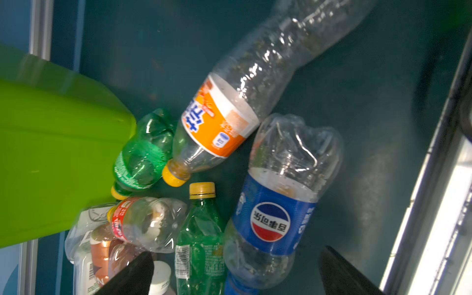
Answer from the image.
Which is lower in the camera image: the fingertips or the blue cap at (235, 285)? The blue cap at (235, 285).
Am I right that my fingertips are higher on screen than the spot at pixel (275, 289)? Yes.
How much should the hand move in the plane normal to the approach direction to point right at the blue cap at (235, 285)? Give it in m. 0.004 metres to the right, 0.057 metres down.
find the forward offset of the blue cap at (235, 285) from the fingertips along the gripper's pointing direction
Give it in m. Approximately 0.017 metres.
